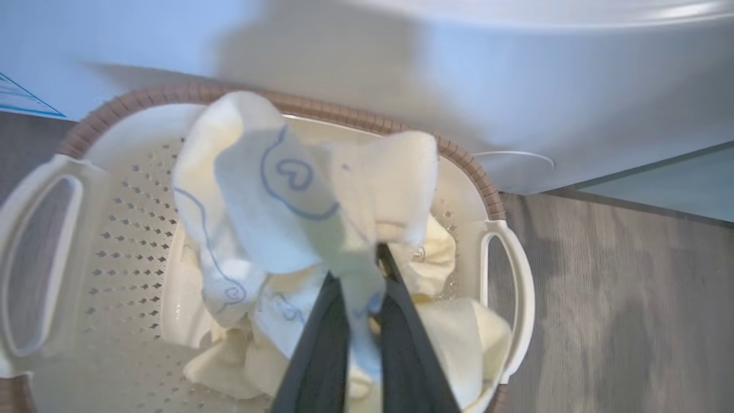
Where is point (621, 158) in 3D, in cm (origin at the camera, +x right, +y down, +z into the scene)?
(23.1, -3.7, 24.6)

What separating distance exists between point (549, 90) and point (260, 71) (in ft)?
0.597

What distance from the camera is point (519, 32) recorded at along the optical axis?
129 millimetres

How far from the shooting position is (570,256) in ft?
1.491

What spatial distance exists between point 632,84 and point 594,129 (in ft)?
0.187

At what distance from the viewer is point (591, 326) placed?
0.440 meters

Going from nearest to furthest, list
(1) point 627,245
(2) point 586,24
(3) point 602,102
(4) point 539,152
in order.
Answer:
(2) point 586,24 → (3) point 602,102 → (4) point 539,152 → (1) point 627,245

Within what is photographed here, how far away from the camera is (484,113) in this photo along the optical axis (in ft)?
0.653

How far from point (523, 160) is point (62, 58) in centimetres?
38.8

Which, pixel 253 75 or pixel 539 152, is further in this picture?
pixel 539 152

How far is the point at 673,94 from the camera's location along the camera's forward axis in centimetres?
15.3

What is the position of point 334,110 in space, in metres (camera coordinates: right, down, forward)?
(-0.022, -0.063, 0.198)

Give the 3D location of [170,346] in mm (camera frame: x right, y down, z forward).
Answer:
(-152, 114, 212)

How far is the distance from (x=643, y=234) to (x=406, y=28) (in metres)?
0.675

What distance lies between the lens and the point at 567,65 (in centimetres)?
14.3

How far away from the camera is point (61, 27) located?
15.6 cm

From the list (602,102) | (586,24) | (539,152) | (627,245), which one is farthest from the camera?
(627,245)

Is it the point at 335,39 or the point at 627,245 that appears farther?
the point at 627,245

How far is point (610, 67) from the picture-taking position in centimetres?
14.1

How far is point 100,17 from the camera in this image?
0.147 metres

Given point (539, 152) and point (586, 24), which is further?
point (539, 152)

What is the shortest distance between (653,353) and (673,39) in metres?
0.632

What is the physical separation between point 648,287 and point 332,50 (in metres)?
0.699
